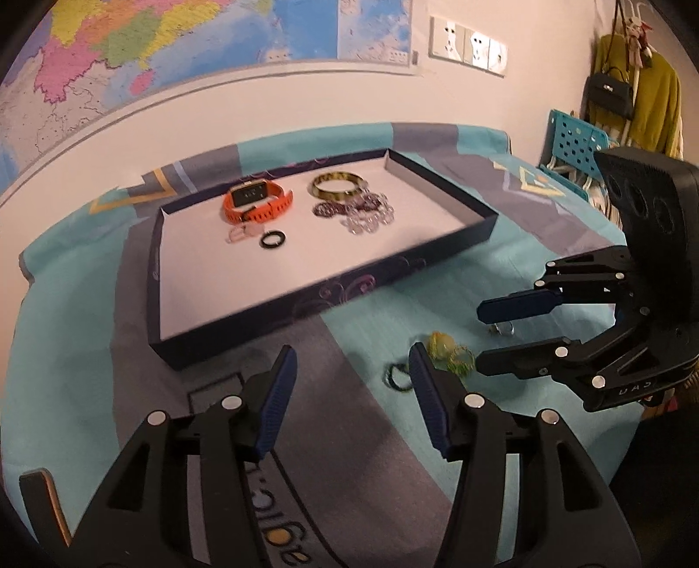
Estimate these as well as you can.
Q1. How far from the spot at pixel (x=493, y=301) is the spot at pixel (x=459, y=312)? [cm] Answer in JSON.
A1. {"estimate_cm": 3.0}

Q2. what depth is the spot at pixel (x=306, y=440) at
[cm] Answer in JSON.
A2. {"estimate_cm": 12.1}

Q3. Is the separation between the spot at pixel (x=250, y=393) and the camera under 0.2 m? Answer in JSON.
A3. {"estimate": true}

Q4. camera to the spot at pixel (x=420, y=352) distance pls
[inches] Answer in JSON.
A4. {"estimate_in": 4.3}

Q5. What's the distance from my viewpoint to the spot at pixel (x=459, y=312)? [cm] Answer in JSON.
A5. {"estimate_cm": 18.4}

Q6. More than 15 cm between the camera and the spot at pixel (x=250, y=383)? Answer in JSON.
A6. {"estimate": false}

